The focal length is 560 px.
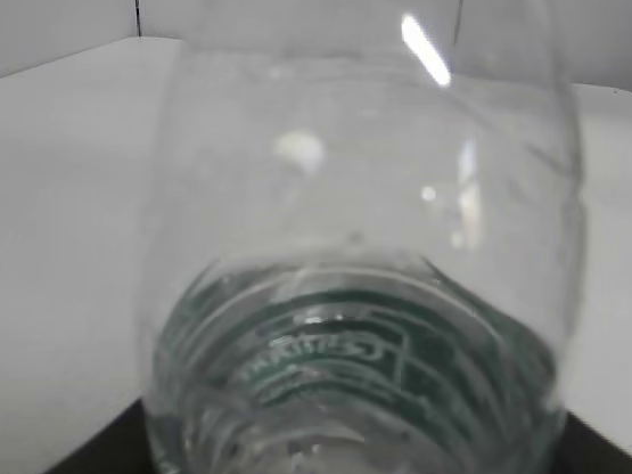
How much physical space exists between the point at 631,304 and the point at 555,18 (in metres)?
0.41

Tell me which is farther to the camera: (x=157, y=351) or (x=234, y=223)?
(x=234, y=223)

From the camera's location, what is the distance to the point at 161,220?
32.0 centimetres

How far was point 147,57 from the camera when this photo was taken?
59.3 centimetres

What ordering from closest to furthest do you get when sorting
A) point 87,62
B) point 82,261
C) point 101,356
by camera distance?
point 101,356
point 82,261
point 87,62

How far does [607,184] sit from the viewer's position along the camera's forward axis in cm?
37.5

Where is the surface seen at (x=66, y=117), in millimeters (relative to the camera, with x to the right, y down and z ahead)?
(-189, -91, 432)

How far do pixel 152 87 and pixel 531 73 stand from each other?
0.38 meters

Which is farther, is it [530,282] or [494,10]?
[494,10]

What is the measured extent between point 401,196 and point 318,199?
5.6cm

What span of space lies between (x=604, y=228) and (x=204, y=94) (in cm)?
32.0

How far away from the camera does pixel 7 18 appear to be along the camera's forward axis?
20.08 inches

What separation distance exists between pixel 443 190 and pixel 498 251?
0.239 ft

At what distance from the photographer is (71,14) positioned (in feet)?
1.93

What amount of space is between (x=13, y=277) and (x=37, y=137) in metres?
0.17

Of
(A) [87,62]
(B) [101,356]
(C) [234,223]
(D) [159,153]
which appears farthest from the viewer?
(A) [87,62]

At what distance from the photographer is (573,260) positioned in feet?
1.02

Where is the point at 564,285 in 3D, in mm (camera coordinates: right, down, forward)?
(130, 25, 293)

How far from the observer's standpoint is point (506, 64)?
0.59 m

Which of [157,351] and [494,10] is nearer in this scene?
[157,351]

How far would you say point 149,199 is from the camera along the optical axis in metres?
0.33

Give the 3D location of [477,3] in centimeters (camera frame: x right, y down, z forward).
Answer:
(16.9, -24.4, 58.2)

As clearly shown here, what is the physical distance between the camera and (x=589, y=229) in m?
0.32
